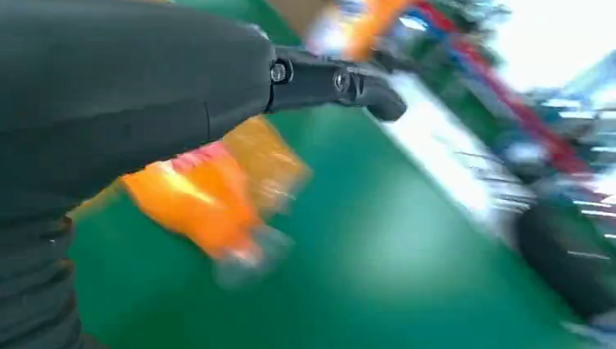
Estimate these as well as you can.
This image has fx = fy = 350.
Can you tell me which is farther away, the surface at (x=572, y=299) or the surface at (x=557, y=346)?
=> Probably the surface at (x=572, y=299).
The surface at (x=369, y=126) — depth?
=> About 65.6 centimetres from the camera.
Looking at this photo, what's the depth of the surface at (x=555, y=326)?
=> About 56.1 centimetres from the camera.
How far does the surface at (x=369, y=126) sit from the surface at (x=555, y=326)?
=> Somewhere around 46.0 centimetres.
